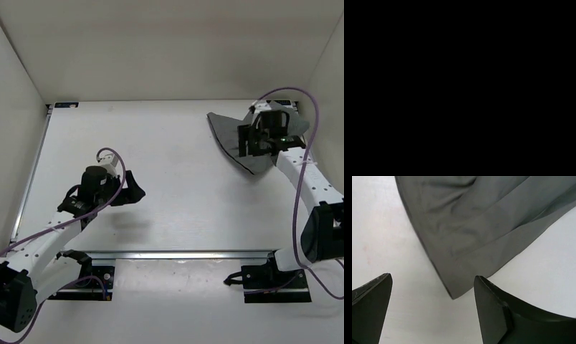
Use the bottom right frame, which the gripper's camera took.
Q: Is the gripper pointing at the clothing seen at column 478, row 213 tightly enough, meaning within 2 inches?
A. Yes
B. No
A: B. No
Q: how far do the fingers have to go forward to get to the clothing seen at column 478, row 213
A. 6.3 inches
B. 2.9 inches
C. 13.9 inches
D. 1.3 inches
A: A. 6.3 inches
